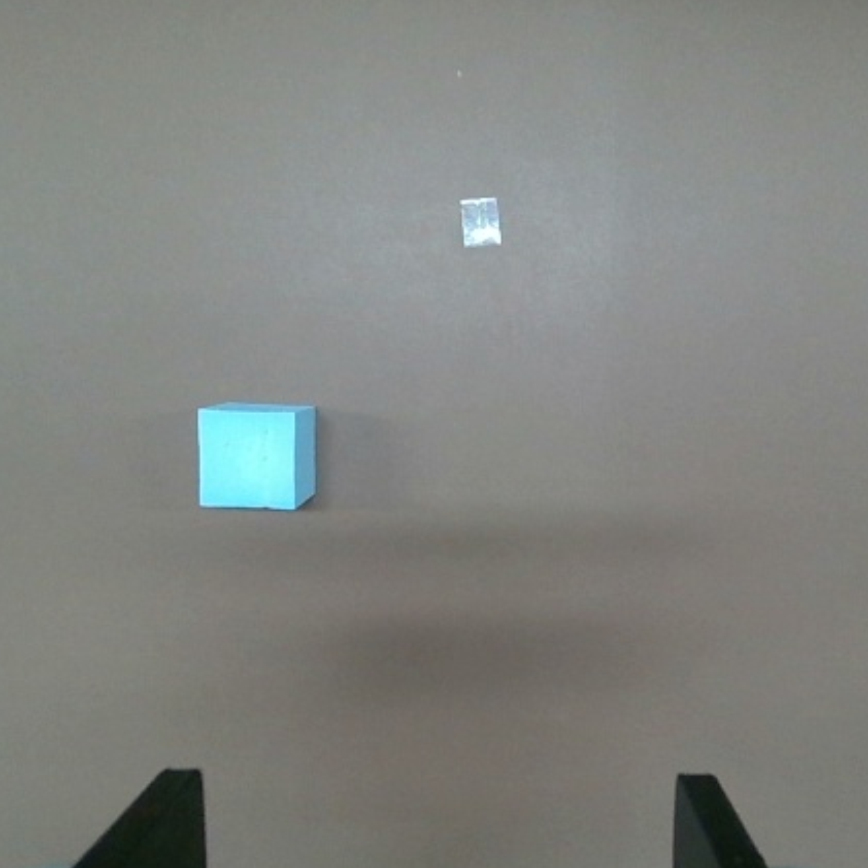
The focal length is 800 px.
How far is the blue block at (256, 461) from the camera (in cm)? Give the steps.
Physical size ≈ 6.4 cm
Opposite edges: (256, 405), (256, 508)
Apparent size = 508 − 405 = 103 px
Distance = focal length × physical size / apparent size = 800 × 6.4 / 103 = 49.7 cm
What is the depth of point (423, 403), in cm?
54.3
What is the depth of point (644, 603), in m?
0.571
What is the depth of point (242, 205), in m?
0.517
